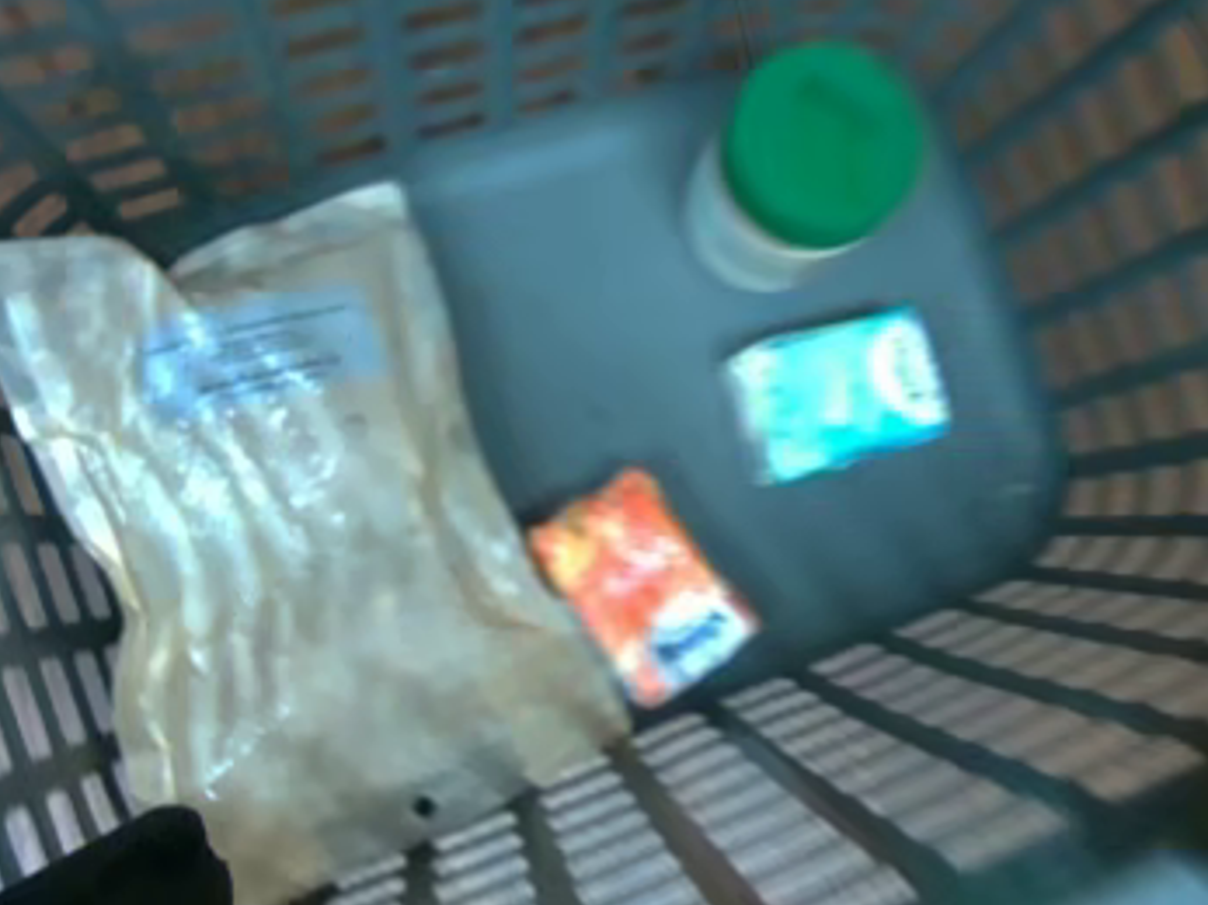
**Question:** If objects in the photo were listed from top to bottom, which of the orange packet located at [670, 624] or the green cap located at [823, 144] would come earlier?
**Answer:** The green cap

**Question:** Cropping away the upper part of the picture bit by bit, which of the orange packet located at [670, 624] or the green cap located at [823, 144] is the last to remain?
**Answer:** The orange packet

